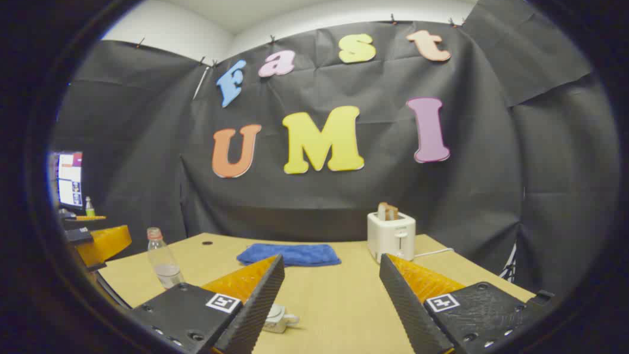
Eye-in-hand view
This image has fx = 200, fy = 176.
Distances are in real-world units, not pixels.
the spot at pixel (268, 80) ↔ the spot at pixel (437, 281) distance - 1.203 meters
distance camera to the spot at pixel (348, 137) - 0.795 meters
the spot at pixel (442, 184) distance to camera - 0.647 meters
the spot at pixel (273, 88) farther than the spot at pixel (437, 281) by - 0.875 meters
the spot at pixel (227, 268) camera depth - 0.541 meters
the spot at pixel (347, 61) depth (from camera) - 0.855 meters
